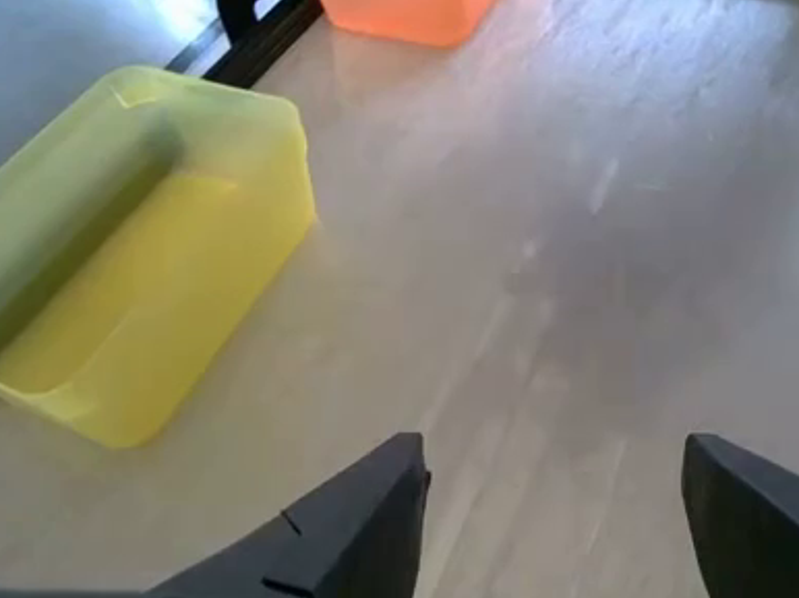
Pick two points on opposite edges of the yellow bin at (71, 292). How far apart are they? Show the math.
Physical span ≈ 13.6 cm
Edges: (7, 163), (232, 328)
Apparent span = √((232 − 7)² + (328 − 163)²) = 279 px
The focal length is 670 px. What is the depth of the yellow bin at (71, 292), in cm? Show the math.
Distance = focal length × physical span / apparent span = 670 × 13.6 / 279 = 32.7 cm
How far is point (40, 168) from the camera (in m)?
0.338
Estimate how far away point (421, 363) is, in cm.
32.2
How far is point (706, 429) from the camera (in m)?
0.292
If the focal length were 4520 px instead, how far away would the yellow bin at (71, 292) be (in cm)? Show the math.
Distance = focal length × physical span / apparent span = 4520 × 13.6 / 279 = 220.3 cm
